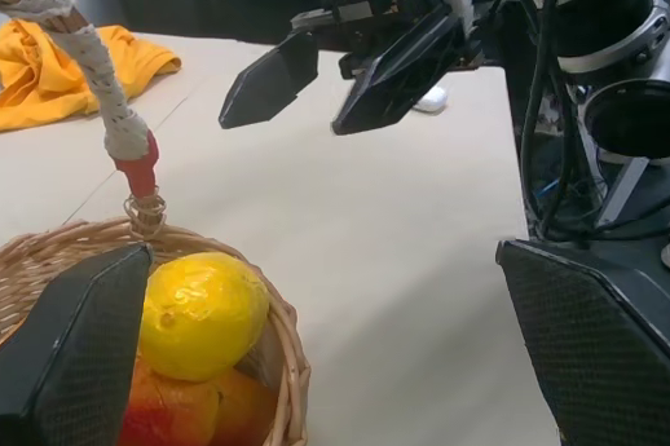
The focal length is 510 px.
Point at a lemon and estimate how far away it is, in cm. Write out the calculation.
Position in the image: (206, 300)
Opposite edges: (195, 380), (214, 252)
Apparent span = sqrt((214 - 195)^2 + (380 - 252)^2) = 129 px
Actual span ≈ 5.9 cm
Depth = focal length * actual span / apparent span = 510 * 5.9 / 129 = 23.3 cm
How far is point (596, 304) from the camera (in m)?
0.07
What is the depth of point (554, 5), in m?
0.24
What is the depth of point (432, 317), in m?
0.37
